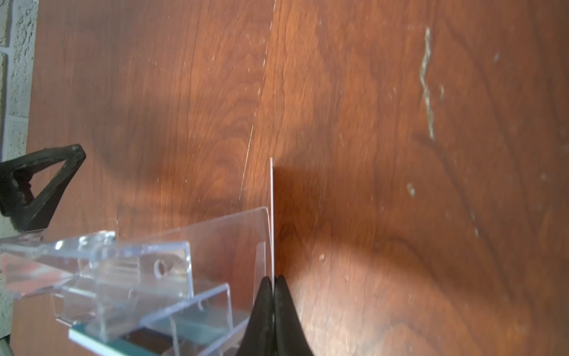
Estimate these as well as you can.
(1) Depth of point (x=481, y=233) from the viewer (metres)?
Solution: The range from the camera to point (x=481, y=233) is 0.091 m.
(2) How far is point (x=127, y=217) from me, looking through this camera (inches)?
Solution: The distance from the camera to point (x=127, y=217) is 8.8 in.
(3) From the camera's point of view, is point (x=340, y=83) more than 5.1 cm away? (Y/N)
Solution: Y
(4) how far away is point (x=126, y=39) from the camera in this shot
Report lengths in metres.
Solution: The distance between the lens and point (x=126, y=39) is 0.229 m.
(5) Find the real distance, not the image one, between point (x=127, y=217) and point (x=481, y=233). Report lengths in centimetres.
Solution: Point (x=127, y=217) and point (x=481, y=233) sit about 29.1 cm from each other.
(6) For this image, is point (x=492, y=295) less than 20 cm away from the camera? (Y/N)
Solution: Y
